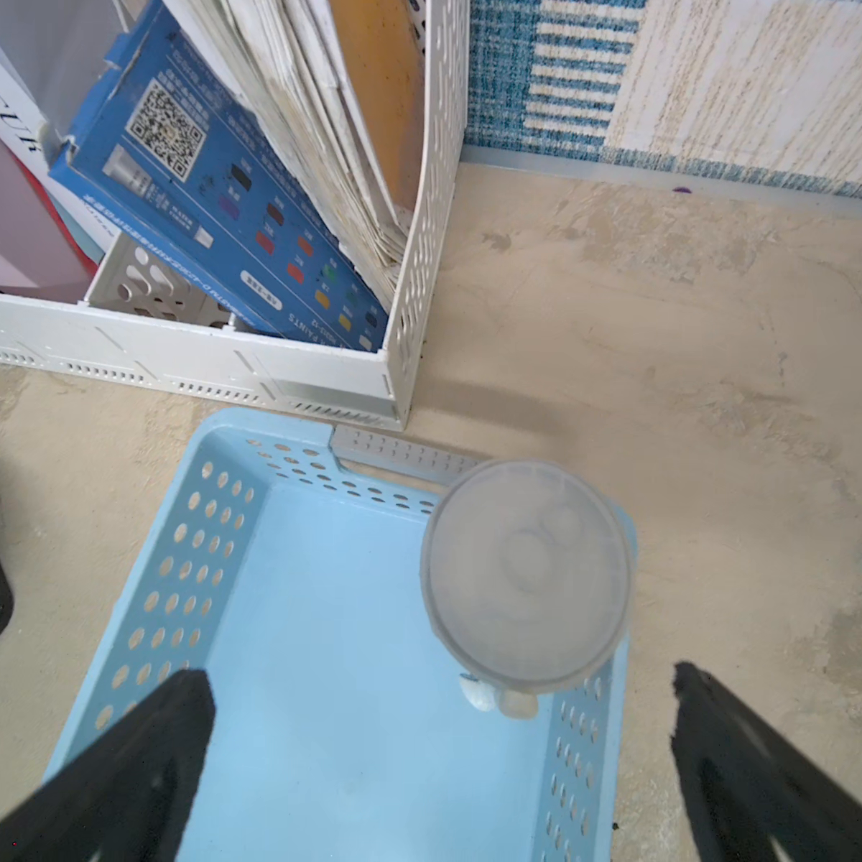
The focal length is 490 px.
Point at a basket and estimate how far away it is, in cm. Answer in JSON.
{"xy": [355, 761], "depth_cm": 26.0}
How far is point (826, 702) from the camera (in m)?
0.26
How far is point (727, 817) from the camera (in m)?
0.08
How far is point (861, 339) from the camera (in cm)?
33.9
